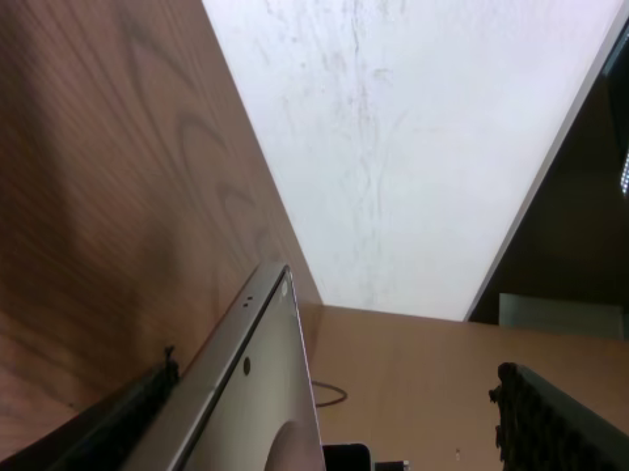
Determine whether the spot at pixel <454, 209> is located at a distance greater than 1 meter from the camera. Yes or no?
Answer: No.
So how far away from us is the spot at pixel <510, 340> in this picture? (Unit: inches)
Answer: The camera is 37.0 inches from the spot at pixel <510, 340>.
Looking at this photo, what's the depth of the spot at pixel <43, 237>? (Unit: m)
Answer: Roughly 0.267 meters from the viewpoint.
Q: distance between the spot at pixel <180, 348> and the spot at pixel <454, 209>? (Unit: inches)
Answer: That's roughly 16.0 inches.
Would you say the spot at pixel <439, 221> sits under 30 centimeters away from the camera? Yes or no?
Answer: No.
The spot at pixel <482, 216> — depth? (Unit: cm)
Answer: About 60.8 centimeters.
